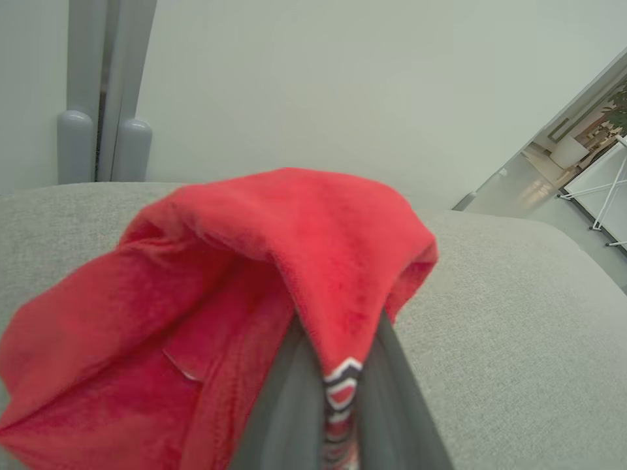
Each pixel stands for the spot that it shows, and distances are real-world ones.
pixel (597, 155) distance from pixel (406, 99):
393.1cm.
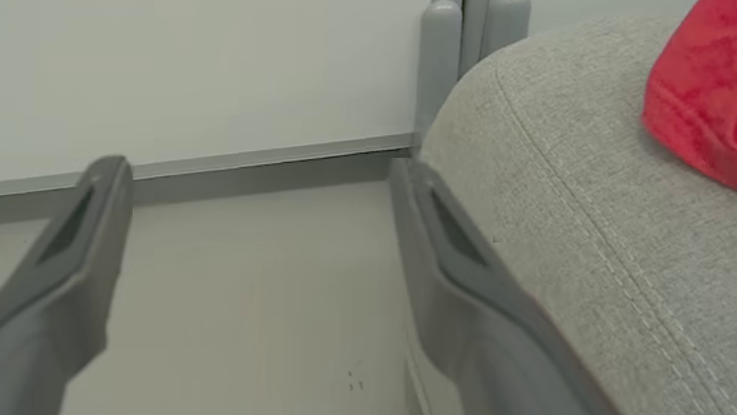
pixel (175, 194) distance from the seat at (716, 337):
63.1cm.
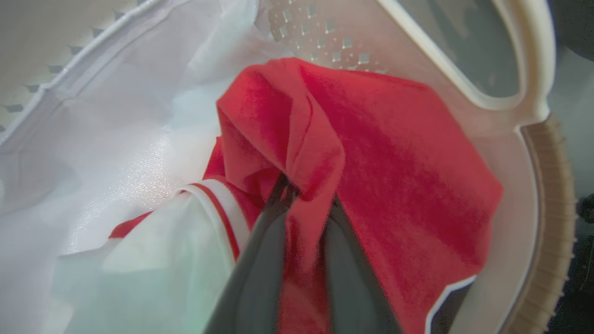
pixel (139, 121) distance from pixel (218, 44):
7.4cm.
